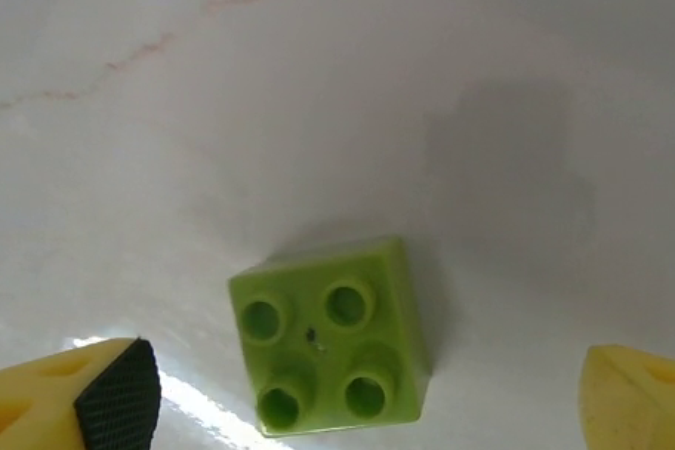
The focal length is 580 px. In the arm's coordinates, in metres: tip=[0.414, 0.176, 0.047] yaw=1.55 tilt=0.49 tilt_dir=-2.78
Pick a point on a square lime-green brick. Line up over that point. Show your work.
Square lime-green brick: at (326, 318)
Spot straight below the gripper: (378, 346)
Error right in the picture ≈ -0.009 m
Error up in the picture ≈ 0.006 m
Picture right, in the arm's axes = (cos(yaw), sin(yaw)) = (cos(1.55), sin(1.55)) = (0.021, 1.000)
Picture up, in the arm's axes = (-sin(yaw), cos(yaw)) = (-1.000, 0.021)
Move = error right * picture right + error up * picture up = -0.009 * (0.021, 1.000) + 0.006 * (-1.000, 0.021) = (-0.006, -0.009) m
New position = tip + move = (0.414, 0.176) + (-0.006, -0.009) = (0.408, 0.167) m
Distance to move = sqrt((-0.006)^2 + (-0.009)^2) = 0.011 m
Lined up to begin with (within 0.02 m)? 0.011 < 0.02, so yes
